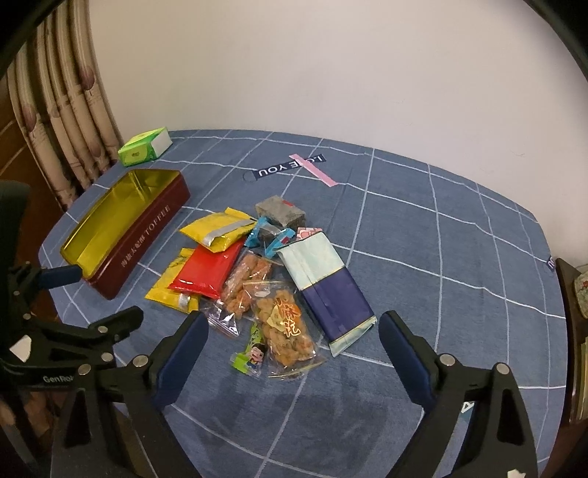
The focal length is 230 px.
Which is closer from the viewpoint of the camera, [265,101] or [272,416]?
[272,416]

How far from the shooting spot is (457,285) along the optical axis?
232mm

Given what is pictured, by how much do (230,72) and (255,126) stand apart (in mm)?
164

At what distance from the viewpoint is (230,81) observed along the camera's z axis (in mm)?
434

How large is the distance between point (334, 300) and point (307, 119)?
418 millimetres

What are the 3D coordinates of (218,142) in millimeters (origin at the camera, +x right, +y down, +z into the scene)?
(-183, -264, 492)

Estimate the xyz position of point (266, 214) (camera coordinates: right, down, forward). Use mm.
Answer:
(-34, -45, 288)

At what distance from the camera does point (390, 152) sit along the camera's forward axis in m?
0.426

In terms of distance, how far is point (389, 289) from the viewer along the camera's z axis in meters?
0.239

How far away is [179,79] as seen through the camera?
0.461 metres

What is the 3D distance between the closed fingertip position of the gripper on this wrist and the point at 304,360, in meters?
0.083

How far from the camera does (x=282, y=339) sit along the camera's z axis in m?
0.187

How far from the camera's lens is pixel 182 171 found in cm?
42.2

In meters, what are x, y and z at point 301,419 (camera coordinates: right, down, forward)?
(0.007, 0.151, 0.161)

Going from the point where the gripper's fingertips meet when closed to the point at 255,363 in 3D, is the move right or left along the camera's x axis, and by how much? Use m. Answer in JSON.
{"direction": "left", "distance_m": 0.035}

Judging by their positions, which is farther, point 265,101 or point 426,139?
point 265,101

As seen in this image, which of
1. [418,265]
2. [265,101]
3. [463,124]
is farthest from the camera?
[265,101]

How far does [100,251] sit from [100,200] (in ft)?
0.355

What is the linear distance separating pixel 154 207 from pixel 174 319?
17.2 centimetres

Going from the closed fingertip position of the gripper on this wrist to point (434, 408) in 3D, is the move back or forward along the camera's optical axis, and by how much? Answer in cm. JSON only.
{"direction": "back", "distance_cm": 8.4}

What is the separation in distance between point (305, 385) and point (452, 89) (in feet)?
1.713

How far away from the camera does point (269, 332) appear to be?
0.191m

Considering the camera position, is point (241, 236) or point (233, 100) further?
point (233, 100)

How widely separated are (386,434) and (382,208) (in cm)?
29.4

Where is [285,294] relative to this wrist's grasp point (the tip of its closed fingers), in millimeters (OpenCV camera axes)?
(-8, 8, 91)

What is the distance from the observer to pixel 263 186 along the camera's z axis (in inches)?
14.34

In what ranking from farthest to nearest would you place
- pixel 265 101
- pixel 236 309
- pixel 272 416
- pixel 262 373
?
pixel 265 101 → pixel 236 309 → pixel 262 373 → pixel 272 416
